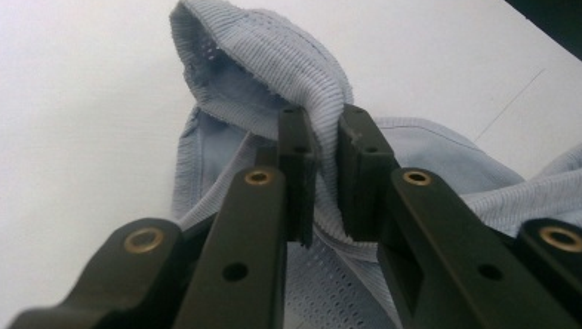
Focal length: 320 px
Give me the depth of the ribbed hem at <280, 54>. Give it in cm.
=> 11.2 cm.
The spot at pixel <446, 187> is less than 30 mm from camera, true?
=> No.
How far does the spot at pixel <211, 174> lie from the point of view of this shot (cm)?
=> 18.4 cm.
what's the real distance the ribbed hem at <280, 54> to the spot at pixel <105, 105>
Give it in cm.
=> 14.1 cm.
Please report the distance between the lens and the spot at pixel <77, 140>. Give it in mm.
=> 187 mm.
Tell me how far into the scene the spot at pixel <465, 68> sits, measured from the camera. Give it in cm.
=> 29.3 cm.
